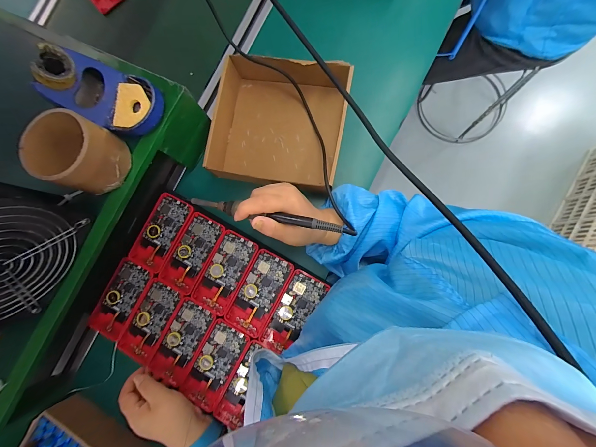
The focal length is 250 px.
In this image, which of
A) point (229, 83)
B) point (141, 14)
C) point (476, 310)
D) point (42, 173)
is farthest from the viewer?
point (141, 14)

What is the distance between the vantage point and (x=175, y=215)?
41.5 cm

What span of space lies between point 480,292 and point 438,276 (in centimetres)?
3.3

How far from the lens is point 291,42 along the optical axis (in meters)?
0.471

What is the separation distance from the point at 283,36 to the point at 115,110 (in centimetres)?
31.5

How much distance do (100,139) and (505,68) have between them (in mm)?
887

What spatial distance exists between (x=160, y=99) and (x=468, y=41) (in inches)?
28.91

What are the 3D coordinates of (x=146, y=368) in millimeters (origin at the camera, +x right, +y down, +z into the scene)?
(-232, 221, 388)

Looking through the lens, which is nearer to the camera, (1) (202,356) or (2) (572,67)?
(1) (202,356)

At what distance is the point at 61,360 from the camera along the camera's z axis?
42.9cm

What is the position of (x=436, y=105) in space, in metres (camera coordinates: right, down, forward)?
(0.608, -0.517, 1.115)

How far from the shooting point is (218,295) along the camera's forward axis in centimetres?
39.3

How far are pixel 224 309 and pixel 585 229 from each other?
3.949ft

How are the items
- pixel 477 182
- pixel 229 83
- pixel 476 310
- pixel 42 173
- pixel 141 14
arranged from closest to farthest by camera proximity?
pixel 476 310
pixel 42 173
pixel 229 83
pixel 141 14
pixel 477 182

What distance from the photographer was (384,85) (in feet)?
1.513

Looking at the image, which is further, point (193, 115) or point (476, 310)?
point (193, 115)

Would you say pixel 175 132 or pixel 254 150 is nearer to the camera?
pixel 175 132

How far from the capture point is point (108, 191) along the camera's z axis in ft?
1.066

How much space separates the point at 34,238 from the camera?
0.874 ft

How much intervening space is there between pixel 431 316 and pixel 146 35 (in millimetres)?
646

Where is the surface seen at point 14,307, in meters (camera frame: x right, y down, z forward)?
(-0.314, 0.093, 0.282)

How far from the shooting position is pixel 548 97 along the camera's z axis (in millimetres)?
1187

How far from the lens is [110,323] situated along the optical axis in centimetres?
40.4
